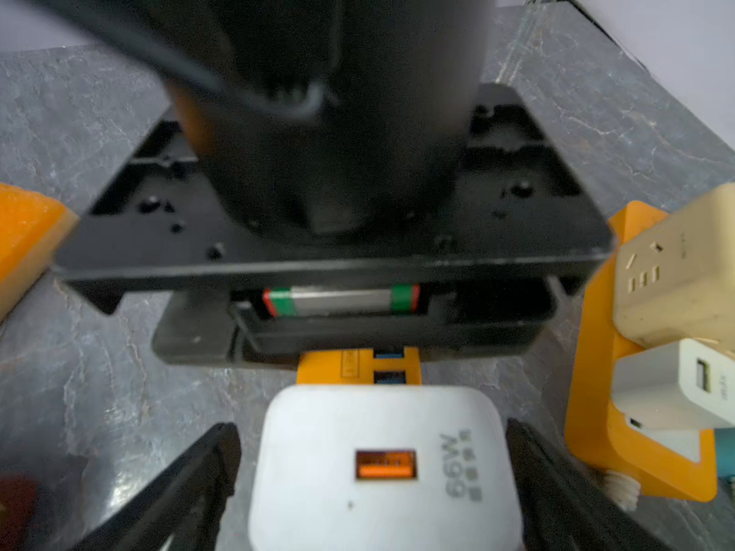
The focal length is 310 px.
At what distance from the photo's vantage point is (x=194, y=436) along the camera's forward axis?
0.149m

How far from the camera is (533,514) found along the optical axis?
0.072 m

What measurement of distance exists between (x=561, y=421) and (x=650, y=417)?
0.040 meters

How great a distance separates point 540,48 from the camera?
0.338 meters

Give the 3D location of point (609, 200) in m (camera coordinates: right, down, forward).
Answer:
(0.192, -0.055, 0.245)

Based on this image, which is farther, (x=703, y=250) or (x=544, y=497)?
(x=703, y=250)

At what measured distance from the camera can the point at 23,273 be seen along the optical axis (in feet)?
0.534

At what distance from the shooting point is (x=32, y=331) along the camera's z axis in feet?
0.533

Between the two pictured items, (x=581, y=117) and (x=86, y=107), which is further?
(x=581, y=117)

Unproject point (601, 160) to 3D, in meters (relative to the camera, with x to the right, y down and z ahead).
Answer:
(0.201, -0.093, 0.265)

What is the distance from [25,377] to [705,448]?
0.325 metres

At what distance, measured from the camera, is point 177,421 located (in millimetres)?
151

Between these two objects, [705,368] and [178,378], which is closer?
[705,368]

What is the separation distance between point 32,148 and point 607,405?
1.255 ft

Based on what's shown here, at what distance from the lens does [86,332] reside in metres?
0.164

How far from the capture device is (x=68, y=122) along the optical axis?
228 millimetres

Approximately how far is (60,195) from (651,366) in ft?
1.120

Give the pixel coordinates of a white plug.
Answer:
(382, 467)
